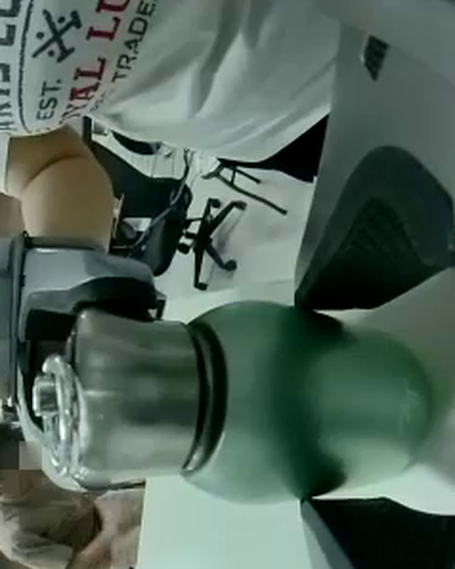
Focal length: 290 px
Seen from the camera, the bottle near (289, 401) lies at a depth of 7.1 centimetres.
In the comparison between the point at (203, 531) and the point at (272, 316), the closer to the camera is the point at (272, 316).
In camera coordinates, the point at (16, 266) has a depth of 13.0 centimetres.
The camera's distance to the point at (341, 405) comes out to 8.0 centimetres.
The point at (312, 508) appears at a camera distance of 6.5 centimetres.
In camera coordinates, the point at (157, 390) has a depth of 6.0 centimetres.
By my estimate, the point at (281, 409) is 7.0 centimetres from the camera.
